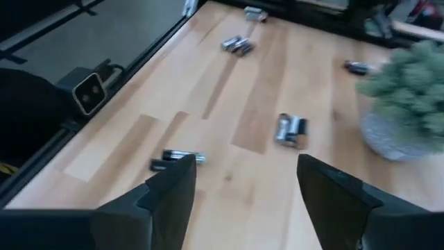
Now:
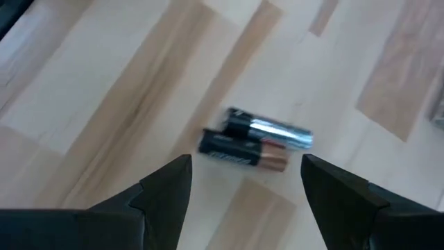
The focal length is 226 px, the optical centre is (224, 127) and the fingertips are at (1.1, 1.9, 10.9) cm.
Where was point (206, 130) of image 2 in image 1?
[153, 160]
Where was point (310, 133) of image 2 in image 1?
[203, 154]
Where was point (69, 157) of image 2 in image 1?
[90, 181]
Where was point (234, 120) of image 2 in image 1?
[165, 151]
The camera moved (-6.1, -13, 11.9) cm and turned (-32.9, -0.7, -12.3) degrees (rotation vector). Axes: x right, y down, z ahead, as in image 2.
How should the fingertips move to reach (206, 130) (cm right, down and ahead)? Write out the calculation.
Same point in image 1: (153, 160)
Lens distortion: small
Without the rotation = (153, 160) rotated by (32.9, 0.7, 12.3) degrees = (158, 6)
Disparity in y = 6 − 130 = -124 px
Pixels from centre = 6 − 127 = -121 px
Depth = (focal length × move down − pixels from centre × move ahead) ÷ disparity = (226 × (-13) − (-121) × 11.9) ÷ (-124) = (-2938 − (-1439.9)) ÷ (-124) = -1498.1 ÷ (-124) = 12.1 cm
Right of the camera = (x − centre x) × depth ÷ focal length = (206 − 224) × 12.1 ÷ 226 = -1.0 cm
Down from the camera = (y − centre y) × depth ÷ focal length = (130 − 127) × 12.1 ÷ 226 = 0.2 cm
Offset = (right, down, depth) − fingertips = (-1.0, 0.2, 12.1) − (1.1, 1.9, 10.9) = (-2.1, -1.7, 1.2) cm
Would the fingertips close on that exact spot? no
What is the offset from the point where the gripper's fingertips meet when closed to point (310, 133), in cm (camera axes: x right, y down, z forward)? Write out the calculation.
Same point in image 1: (203, 154)
Lens distortion: small
Without the rotation = (203, 154) rotated by (32.9, 0.7, 12.3) degrees = (213, 12)
Disparity in y = 12 − 133 = -121 px
Pixels from centre = 12 − 127 = -115 px
Depth = (focal length × move down − pixels from centre × move ahead) ÷ disparity = (226 × (-13) − (-115) × 11.9) ÷ (-121) = (-2938 − (-1368.5)) ÷ (-121) = -1569.5 ÷ (-121) = 13.0 cm
Right of the camera = (x − centre x) × depth ÷ focal length = (310 − 224) × 13.0 ÷ 226 = 4.9 cm
Down from the camera = (y − centre y) × depth ÷ focal length = (133 − 127) × 13.0 ÷ 226 = 0.3 cm
Offset = (right, down, depth) − fingertips = (4.9, 0.3, 13.0) − (1.1, 1.9, 10.9) = (3.8, -1.6, 2.1) cm
Would the fingertips close on that exact spot? no
